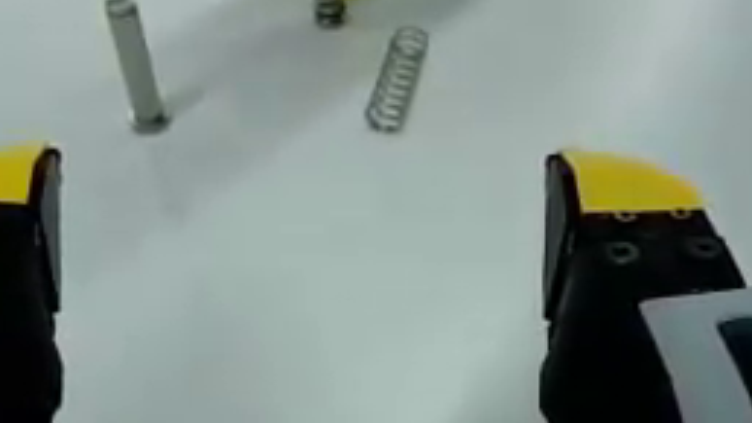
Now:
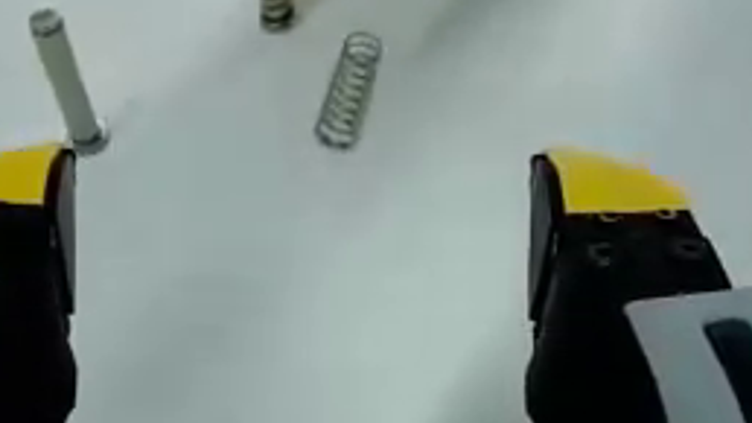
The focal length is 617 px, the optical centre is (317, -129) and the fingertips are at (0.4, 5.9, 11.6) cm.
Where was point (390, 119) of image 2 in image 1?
[434, 108]
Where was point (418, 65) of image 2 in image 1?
[463, 58]
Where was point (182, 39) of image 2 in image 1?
[241, 30]
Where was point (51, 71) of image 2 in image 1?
[121, 52]
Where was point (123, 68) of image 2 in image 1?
[187, 54]
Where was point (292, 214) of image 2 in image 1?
[338, 196]
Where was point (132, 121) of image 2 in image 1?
[192, 103]
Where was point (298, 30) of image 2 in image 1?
[350, 26]
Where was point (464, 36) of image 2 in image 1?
[507, 32]
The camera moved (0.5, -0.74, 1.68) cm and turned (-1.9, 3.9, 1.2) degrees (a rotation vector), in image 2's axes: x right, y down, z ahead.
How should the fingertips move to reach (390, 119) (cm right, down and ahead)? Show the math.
Same point in image 1: (434, 108)
Lens distortion: significant, but it mostly cancels in the depth
With the camera's turn undone = (434, 108) rotated by (1.9, -3.9, -1.2) degrees = (394, 80)
Shift in y = 80 - 119 = -39 px
Pixels from centre = 80 - (-129) = 209 px
Depth = (focal length · move down - pixels from centre · move ahead) / shift = (617 · (-0.74) - 209 · 1.68) / (-39) = (-456.58 - 351.12) / (-39) = -807.7 / (-39) = 20.7 cm
Right of the camera ≈ 2.6 cm
Down from the camera ≈ 8.9 cm
From the fingertips = (right, down, depth) - fingertips = (2.6, 8.9, 20.7) - (0.4, 5.9, 11.6) = (2.2, 3.0, 9.1) cm
Would closing now pinch that exact spot? no
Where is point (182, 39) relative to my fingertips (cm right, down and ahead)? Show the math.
Same point in image 1: (241, 30)
Lens distortion: small
With the camera's turn undone = (241, 30) rotated by (1.9, -3.9, -1.2) degrees = (202, 12)
Shift in y = 12 - 39 = -27 px
Pixels from centre = 12 - (-129) = 141 px
Depth = (focal length · move down - pixels from centre · move ahead) / shift = (617 · (-0.74) - 141 · 1.68) / (-27) = (-456.58 - 236.88) / (-27) = -693.46 / (-27) = 25.7 cm
Right of the camera ≈ -5.9 cm
Down from the camera ≈ 7.3 cm
From the fingertips = (right, down, depth) - fingertips = (-5.9, 7.3, 25.7) - (0.4, 5.9, 11.6) = (-6.3, 1.4, 14.1) cm
Would closing now pinch that exact spot? no
